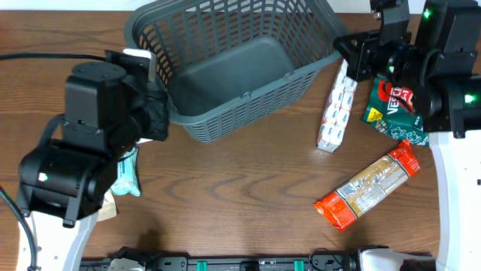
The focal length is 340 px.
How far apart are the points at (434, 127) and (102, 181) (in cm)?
38.8
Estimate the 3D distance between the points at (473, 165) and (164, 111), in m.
0.392
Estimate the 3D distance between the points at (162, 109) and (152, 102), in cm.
1.7
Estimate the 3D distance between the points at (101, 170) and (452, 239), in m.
0.408
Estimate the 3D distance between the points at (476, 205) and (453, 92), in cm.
12.8
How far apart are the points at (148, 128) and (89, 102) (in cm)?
15.2
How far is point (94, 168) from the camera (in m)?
0.362
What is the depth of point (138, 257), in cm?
68.6
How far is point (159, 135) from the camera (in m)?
0.515
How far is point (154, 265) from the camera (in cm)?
70.5
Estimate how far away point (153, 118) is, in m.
0.503
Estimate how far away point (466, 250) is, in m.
0.383
